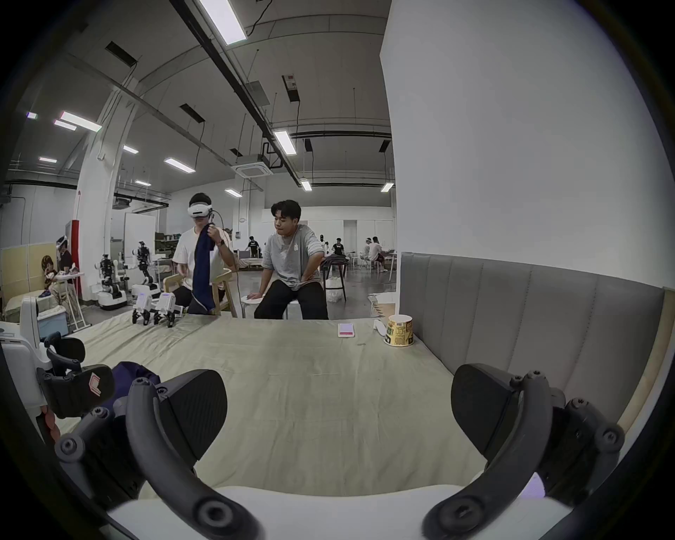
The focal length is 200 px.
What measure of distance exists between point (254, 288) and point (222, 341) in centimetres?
415.3

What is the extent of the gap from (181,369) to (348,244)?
7.574m

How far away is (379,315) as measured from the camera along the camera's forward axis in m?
2.500

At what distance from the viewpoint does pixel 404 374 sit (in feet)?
1.868

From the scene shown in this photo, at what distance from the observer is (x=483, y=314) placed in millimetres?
419

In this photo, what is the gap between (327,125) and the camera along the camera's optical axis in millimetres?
4518

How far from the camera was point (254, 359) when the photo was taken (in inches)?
25.46

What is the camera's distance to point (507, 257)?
1.245 feet

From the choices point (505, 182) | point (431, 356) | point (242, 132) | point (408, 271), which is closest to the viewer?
point (505, 182)

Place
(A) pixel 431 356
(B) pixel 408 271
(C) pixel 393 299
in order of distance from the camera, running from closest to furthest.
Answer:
1. (A) pixel 431 356
2. (B) pixel 408 271
3. (C) pixel 393 299

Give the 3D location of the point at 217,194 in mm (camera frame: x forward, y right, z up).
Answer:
(7671, -5492, 3458)

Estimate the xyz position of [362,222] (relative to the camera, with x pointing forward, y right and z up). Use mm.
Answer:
(7868, 1017, 1930)

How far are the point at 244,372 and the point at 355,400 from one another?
37.2 cm

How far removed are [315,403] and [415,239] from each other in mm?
990

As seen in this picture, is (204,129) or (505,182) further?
(204,129)

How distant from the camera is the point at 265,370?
590 millimetres

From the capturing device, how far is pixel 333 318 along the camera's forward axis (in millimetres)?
2558

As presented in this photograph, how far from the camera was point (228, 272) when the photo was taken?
151.1cm

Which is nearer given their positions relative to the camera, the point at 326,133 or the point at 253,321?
the point at 253,321

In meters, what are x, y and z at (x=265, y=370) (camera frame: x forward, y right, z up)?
(0.590, -0.243, -0.334)

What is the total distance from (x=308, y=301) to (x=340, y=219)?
6827mm

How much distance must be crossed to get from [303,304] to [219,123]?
683.4cm

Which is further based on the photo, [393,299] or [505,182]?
[393,299]
